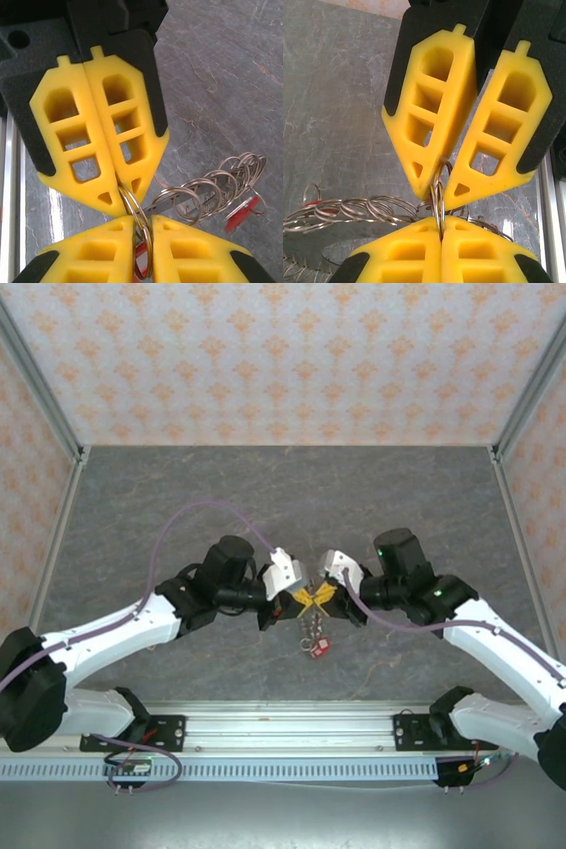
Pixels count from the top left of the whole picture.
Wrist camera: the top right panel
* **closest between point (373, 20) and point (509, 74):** Point (509, 74)
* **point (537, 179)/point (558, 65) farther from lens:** Point (537, 179)
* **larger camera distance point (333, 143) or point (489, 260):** Point (333, 143)
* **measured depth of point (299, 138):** 12.8 inches
